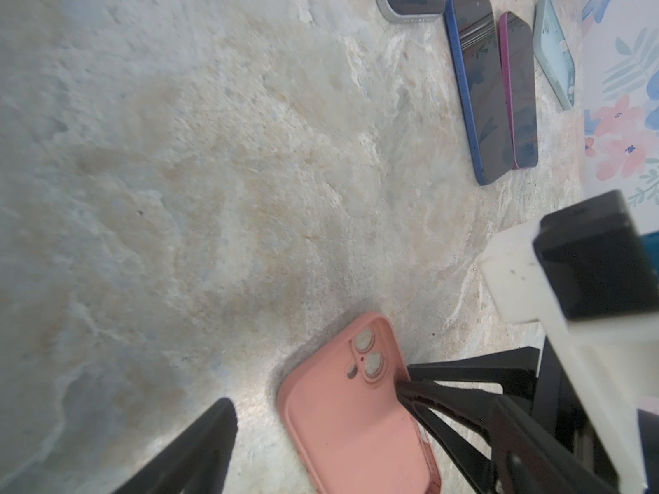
To aim the arm at the pink phone case seen at (365, 451), jog it 0.3 centimeters right and 8.8 centimeters down.
To be level with the pink phone case seen at (365, 451), the gripper must still advance 3.8 centimeters.
